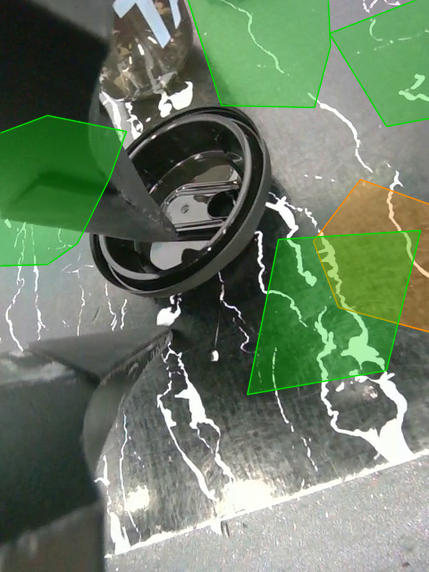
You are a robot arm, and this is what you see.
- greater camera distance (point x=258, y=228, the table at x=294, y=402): point x=258, y=228
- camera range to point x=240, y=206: 12.3 cm
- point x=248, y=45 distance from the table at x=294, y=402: 18.7 cm
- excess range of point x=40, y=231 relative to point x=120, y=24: 5.5 cm
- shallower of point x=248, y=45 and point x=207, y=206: point x=207, y=206
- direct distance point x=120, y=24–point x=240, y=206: 11.6 cm
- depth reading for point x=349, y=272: 12.7 cm
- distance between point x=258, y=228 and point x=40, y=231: 14.4 cm
